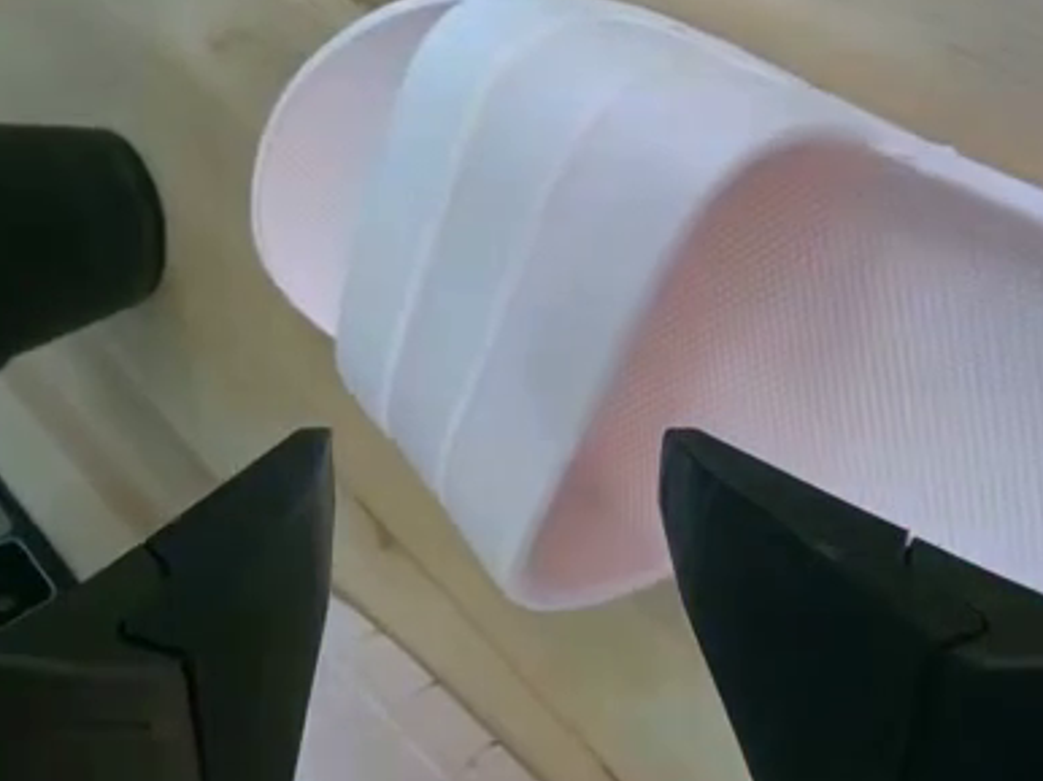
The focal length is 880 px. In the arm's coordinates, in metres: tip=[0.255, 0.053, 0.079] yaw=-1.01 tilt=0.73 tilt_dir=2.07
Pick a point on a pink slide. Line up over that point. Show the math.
Pink slide: pixel (612, 241)
Spot straight below the gripper: (768, 316)
Offset right in the image ≈ -0.007 m
Offset up in the image ≈ 0.021 m
Image right, in the arm's axes = (cos(yaw), sin(yaw)) = (cos(-1.01), sin(-1.01)) = (0.532, -0.847)
Image up, in the arm's axes = (-sin(yaw), cos(yaw)) = (0.847, 0.532)
Move = offset right × image right + offset up × image up = -0.007 × (0.532, -0.847) + 0.021 × (0.847, 0.532) = (0.014, 0.017) m
New position = tip + move = (0.255, 0.053) + (0.014, 0.017) = (0.269, 0.070) m
Length of the move = √(0.014² + 0.017²) = 0.022 m
Lined up already (within 0.02 m)? 0.022 ≥ 0.02, so no
